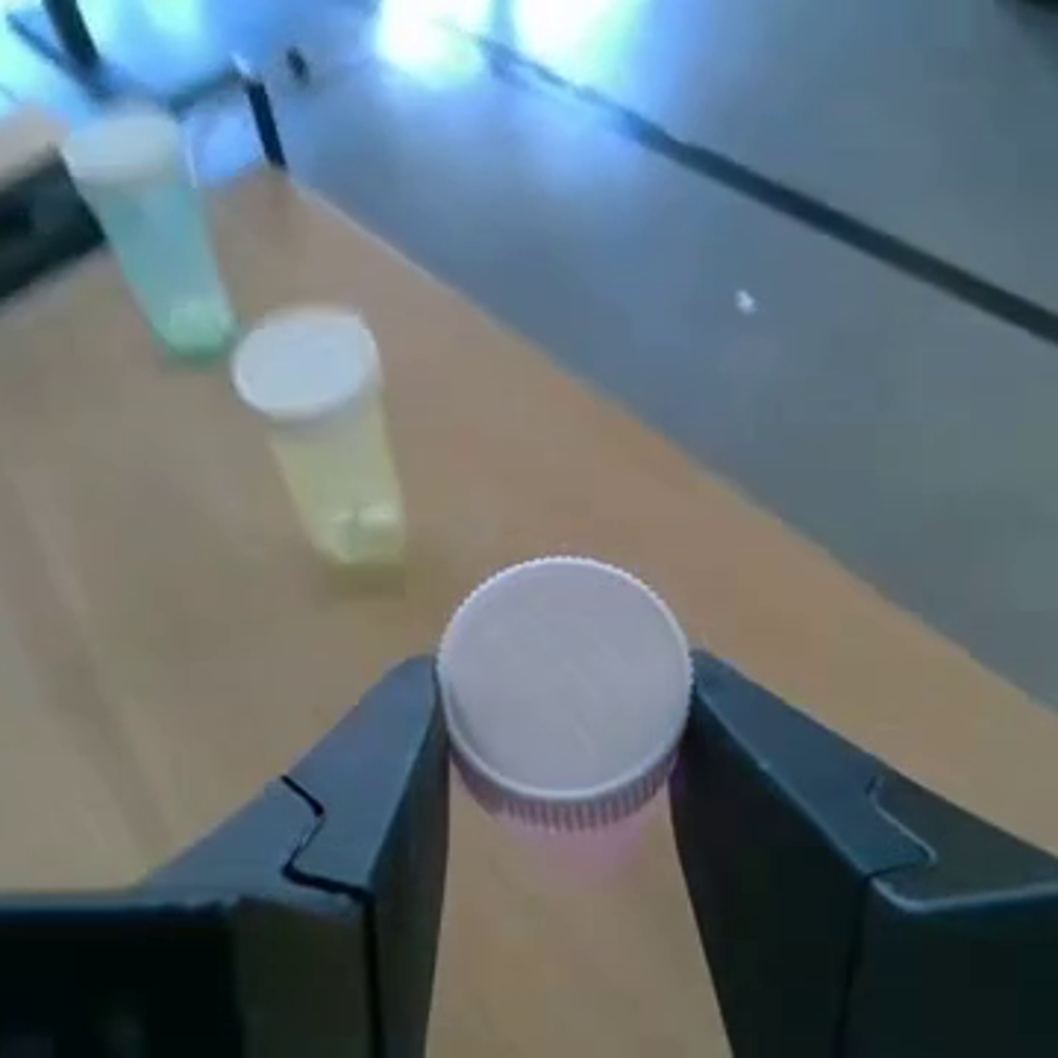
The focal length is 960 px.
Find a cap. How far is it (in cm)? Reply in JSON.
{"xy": [559, 800], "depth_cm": 9.3}
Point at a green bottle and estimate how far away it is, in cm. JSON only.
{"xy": [151, 239], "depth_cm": 23.2}
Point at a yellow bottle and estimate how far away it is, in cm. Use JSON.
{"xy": [321, 442], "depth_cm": 17.9}
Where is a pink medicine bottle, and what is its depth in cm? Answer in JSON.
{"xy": [562, 706], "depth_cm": 9.7}
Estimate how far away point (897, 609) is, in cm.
21.2
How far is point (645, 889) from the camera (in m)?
0.18
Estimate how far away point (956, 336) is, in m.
1.46
